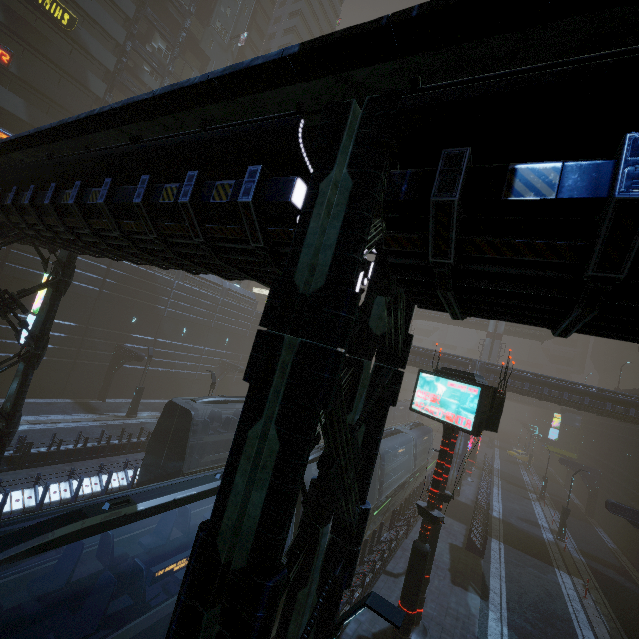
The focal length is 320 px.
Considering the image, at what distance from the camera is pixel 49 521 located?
5277 mm

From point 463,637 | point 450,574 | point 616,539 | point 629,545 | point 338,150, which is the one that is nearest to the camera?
point 338,150

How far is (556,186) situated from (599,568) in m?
31.2

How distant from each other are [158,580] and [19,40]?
40932mm

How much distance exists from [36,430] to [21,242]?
1187 cm

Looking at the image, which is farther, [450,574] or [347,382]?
[450,574]

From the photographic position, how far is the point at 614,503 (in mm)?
19859

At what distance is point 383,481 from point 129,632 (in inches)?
666

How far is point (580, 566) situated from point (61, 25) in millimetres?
58371

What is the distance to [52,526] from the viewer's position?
17.0ft

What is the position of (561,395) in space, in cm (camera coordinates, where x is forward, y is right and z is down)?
(2602, 1971, 622)

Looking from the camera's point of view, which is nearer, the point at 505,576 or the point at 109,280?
the point at 505,576

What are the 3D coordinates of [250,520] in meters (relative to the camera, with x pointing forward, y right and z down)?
(3.31, -0.72, 2.08)

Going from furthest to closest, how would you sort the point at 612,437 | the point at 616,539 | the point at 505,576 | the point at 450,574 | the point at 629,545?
the point at 612,437, the point at 616,539, the point at 629,545, the point at 505,576, the point at 450,574

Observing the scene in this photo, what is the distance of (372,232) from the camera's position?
563cm

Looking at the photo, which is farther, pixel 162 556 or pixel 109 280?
pixel 109 280

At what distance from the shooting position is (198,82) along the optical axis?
14.1 ft

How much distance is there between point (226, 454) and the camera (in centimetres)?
1661

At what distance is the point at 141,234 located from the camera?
6.58m

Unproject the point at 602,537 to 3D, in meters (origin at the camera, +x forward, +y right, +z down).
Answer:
(28.12, 24.92, 19.20)

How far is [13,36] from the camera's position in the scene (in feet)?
85.6

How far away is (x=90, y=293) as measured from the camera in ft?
83.0

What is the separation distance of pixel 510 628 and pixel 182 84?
69.1ft
